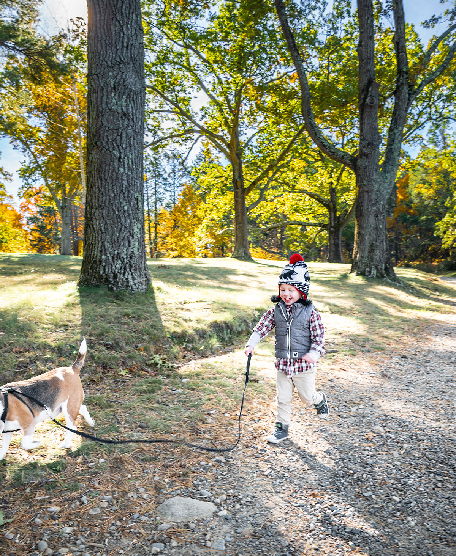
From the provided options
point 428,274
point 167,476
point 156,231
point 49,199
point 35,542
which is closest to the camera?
point 35,542

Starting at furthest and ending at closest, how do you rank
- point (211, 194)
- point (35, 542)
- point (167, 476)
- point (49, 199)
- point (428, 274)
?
point (49, 199), point (211, 194), point (428, 274), point (167, 476), point (35, 542)

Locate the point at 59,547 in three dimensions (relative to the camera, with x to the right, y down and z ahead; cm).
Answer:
(-101, 162, 206)

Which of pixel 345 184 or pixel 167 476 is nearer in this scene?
pixel 167 476

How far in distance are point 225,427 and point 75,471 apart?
4.76ft

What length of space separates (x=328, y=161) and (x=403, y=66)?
590cm

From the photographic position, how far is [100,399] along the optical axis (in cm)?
390

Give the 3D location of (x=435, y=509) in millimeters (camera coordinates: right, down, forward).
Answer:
(1391, 1557, 2309)

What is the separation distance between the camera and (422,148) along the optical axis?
58.2 feet

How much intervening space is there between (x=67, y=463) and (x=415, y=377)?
14.7ft

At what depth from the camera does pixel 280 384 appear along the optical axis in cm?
340

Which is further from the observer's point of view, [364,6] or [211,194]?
[211,194]

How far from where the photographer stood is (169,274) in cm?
990

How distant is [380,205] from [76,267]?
388 inches

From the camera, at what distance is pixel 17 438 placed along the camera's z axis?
10.6 feet

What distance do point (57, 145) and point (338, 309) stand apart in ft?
63.3

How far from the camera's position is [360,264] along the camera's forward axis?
12.2 metres

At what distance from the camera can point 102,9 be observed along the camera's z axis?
6.04 metres

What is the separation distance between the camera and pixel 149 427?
343cm

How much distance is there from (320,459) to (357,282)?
9.50 m

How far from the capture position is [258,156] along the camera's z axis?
1856 cm

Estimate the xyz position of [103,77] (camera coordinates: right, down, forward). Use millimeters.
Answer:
(-2183, -3530, 6035)

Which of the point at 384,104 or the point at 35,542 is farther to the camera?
the point at 384,104
